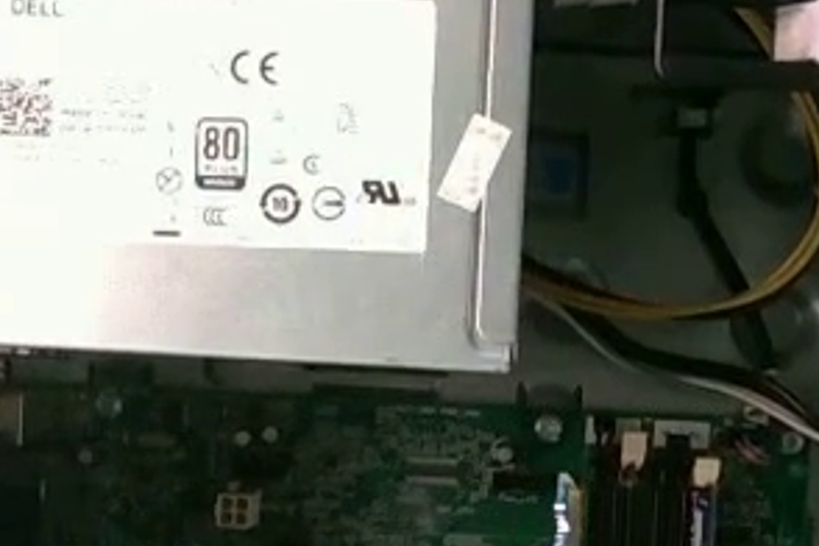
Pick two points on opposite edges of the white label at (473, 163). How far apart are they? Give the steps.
Actual size ≈ 1.5 cm
Edges: (455, 205), (492, 121)
Size in pixels = √((492 − 455)² + (205 − 121)²) = 92 px
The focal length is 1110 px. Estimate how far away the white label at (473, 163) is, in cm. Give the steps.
Depth = focal length × actual size ÷ size in pixels = 1110 × 1.5 ÷ 92 = 18.1 cm
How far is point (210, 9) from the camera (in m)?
0.18
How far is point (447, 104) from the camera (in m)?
0.19
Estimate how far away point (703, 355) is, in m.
0.34
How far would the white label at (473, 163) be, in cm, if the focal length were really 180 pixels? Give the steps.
Depth = focal length × actual size ÷ size in pixels = 180 × 1.5 ÷ 92 = 2.9 cm
